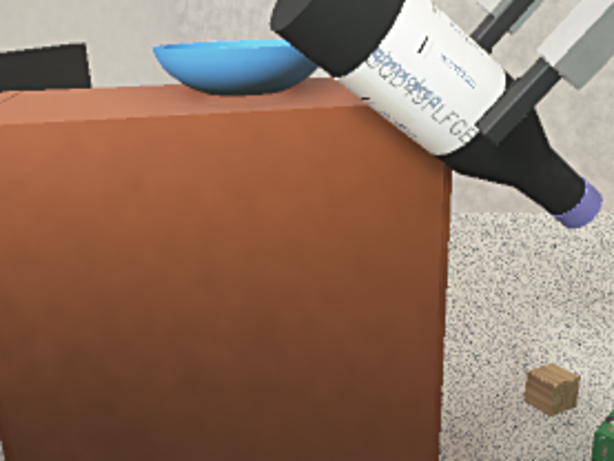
Q: How far is pixel 242,282 from me, looking through this camera? Round it. Answer in a sentence.
A: Measured from the camera, pixel 242,282 is 47 centimetres away.
Q: What's the distance to the bowl @ 236,65 from the camera position? Round it. Answer in a sentence.
A: Relative to the camera, the bowl @ 236,65 sits at a depth of 49 centimetres.
Q: So how far away from us is pixel 424,260 in this picture? Round it. Answer in a sentence.
A: From where the picture was taken, pixel 424,260 is about 49 centimetres away.
Q: How far off is pixel 54,198 from whoever took this picture? Round it. Answer in a sentence.
A: The distance from the camera to pixel 54,198 is 43 centimetres.
Q: If you stretched a string from the bowl @ 236,65 straight to pixel 475,267, how long would it be? Round it. Answer in a sentence.
A: Measured point to point, the bowl @ 236,65 and pixel 475,267 are 78 centimetres apart.
